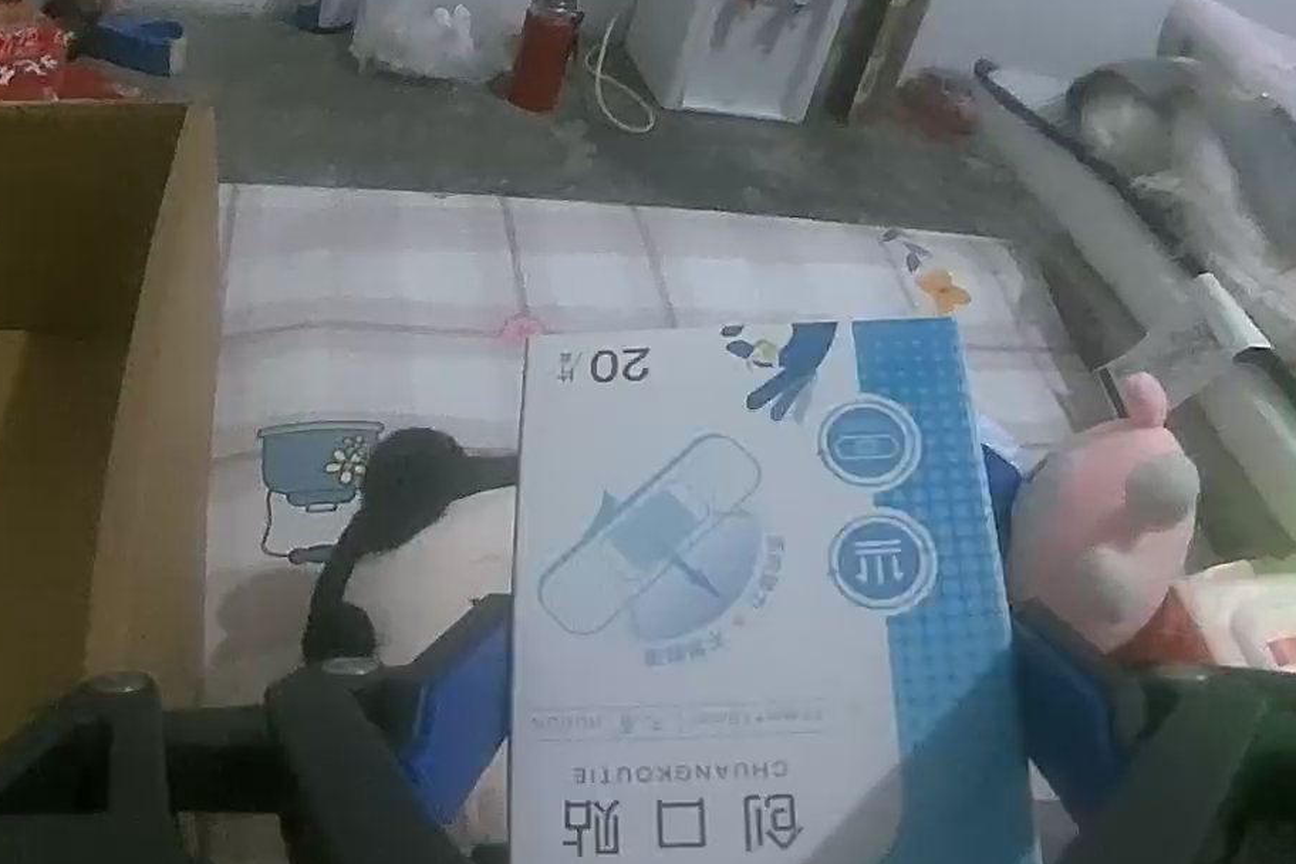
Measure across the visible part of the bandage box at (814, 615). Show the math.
Physical size ≈ 6.3 cm
Edge pixels: (512, 615), (1008, 615)
Size in the image = 1008 − 512 = 496 px
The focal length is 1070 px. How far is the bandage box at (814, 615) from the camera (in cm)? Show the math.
Depth = focal length × physical size ÷ size in the image = 1070 × 6.3 ÷ 496 = 13.6 cm
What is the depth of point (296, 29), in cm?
151.5
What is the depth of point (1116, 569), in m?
0.35
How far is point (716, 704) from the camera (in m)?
0.12
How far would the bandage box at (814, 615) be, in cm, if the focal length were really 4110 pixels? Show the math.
Depth = focal length × physical size ÷ size in the image = 4110 × 6.3 ÷ 496 = 52.2 cm
